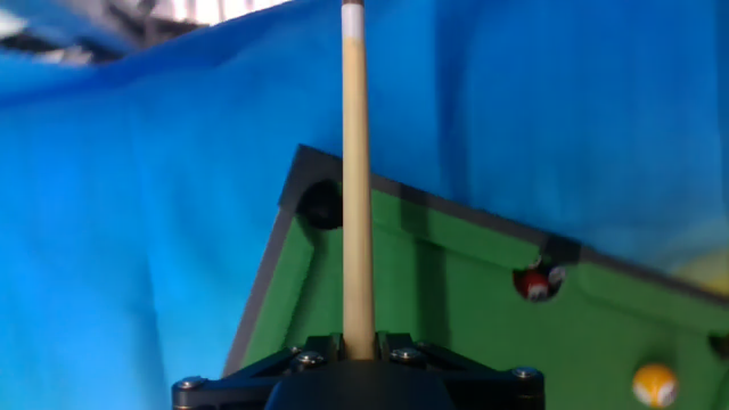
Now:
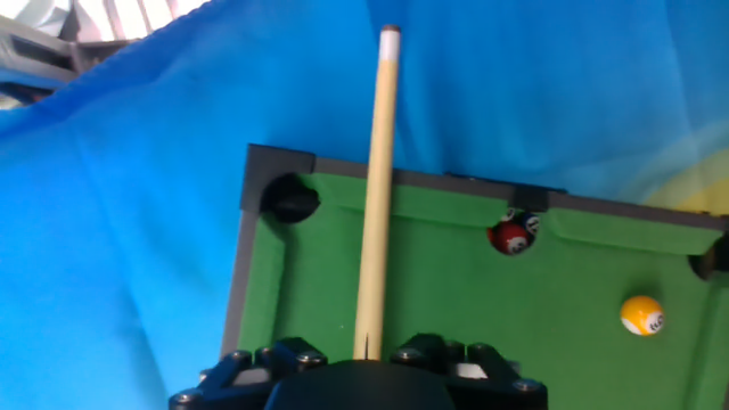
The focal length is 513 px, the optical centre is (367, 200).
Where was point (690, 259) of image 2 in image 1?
[710, 339]
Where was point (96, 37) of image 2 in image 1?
[170, 14]
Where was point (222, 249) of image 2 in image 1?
[247, 242]
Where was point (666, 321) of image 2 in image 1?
[678, 396]
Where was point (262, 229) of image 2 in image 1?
[295, 230]
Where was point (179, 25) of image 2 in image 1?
[254, 18]
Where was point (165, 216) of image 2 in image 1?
[198, 199]
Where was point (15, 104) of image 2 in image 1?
[83, 61]
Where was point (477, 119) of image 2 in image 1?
[519, 161]
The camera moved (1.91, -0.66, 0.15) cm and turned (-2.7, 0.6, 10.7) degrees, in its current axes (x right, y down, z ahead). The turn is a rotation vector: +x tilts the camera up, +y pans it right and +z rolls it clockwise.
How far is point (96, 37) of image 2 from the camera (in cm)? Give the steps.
Same point in image 1: (170, 14)
Lens distortion: small
With the camera's turn undone = (170, 14) rotated by (2.7, -0.6, -10.7) degrees = (126, 27)
Shift in x = 126 − 96 = 30 px
Pixels from centre = 126 − 367 = -241 px
Depth = (focal length × move right − pixels from centre × move ahead) ÷ shift = (513 × 1.91 − (-241) × 0.15) ÷ 30 = (979.83 − (-36.15)) ÷ 30 = 1015.98 ÷ 30 = 33.9 cm
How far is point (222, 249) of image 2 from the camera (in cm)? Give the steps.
Same point in image 1: (247, 242)
Lens distortion: small
With the camera's turn undone = (247, 242) rotated by (2.7, -0.6, -10.7) degrees = (249, 240)
Shift in x = 249 − 222 = 27 px
Pixels from centre = 249 − 367 = -118 px
Depth = (focal length × move right − pixels from centre × move ahead) ÷ shift = (513 × 1.91 − (-118) × 0.15) ÷ 27 = (979.83 − (-17.7)) ÷ 27 = 997.53 ÷ 27 = 36.9 cm
